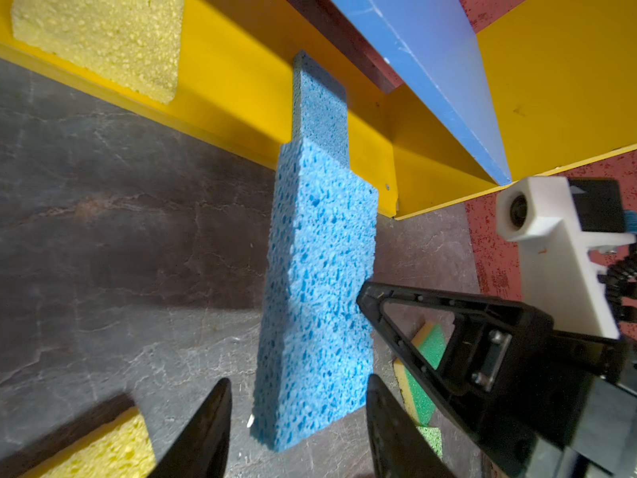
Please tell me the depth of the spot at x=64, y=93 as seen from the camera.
Its depth is about 14.7cm.

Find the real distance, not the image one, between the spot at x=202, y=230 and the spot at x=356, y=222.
Around 11.3cm.

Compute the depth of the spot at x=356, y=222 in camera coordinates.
Somewhere near 15.5cm.

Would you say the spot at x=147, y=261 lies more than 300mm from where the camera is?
Nope

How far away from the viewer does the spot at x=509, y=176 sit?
The depth is 30.8cm.

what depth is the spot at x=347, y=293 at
It's roughly 14.8cm from the lens.

